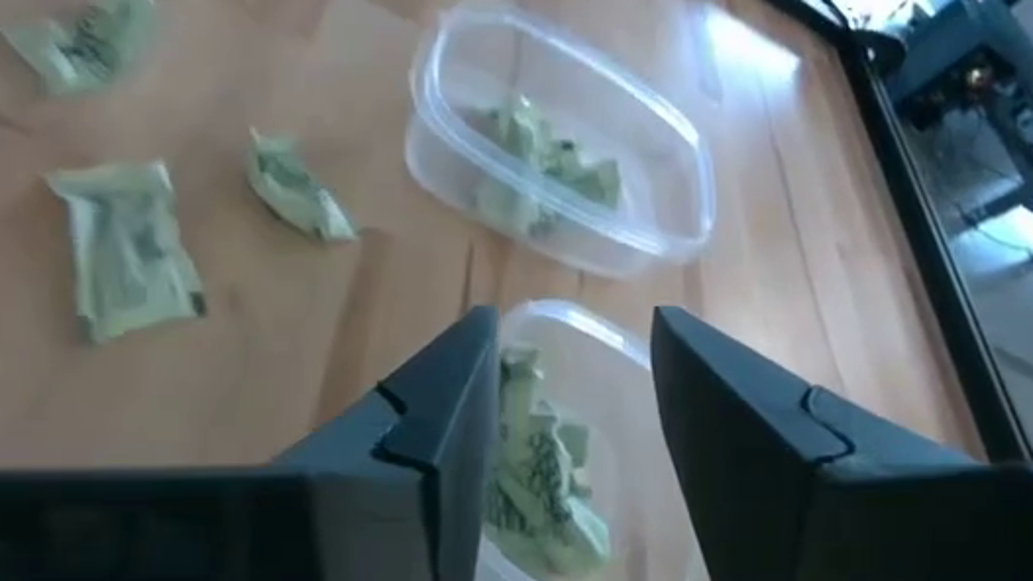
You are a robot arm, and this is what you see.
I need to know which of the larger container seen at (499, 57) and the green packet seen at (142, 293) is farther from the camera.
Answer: The larger container.
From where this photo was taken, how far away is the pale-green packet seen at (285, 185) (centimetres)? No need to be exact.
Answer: 23 cm.
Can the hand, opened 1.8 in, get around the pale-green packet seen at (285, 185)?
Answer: Yes.
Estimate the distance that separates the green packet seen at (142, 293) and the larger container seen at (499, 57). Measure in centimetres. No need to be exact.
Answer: 19 cm.
